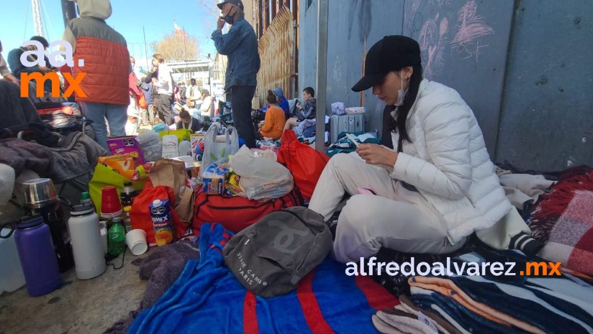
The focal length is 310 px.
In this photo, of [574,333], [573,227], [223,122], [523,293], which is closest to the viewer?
[574,333]

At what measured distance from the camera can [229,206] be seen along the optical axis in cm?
244

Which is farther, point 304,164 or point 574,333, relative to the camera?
point 304,164

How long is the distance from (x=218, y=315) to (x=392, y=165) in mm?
1200

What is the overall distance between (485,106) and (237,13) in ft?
10.5

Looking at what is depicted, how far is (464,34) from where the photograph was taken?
2743 mm

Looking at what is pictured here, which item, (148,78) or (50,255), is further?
(148,78)

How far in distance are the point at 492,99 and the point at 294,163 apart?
5.60 ft

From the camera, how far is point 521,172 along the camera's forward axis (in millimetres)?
2082

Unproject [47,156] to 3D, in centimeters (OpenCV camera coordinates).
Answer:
(-205, -9, 254)

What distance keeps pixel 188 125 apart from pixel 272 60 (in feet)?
23.5

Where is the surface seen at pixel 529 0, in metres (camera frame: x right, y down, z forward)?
(1.64, -1.17, 2.14)

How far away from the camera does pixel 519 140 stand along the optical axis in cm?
229

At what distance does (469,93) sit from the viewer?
9.03 feet

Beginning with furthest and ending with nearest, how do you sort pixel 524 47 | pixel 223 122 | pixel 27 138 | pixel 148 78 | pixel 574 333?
pixel 148 78, pixel 223 122, pixel 27 138, pixel 524 47, pixel 574 333

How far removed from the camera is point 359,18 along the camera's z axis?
5.39m

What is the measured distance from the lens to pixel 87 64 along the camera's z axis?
11.6ft

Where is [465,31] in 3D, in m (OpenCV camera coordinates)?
(1.51, -1.21, 2.72)

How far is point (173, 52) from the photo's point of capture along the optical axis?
37.0m

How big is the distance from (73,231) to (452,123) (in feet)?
7.35

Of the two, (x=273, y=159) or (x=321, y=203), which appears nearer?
(x=321, y=203)

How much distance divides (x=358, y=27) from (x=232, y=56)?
2529mm

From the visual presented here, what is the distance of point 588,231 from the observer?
136 cm
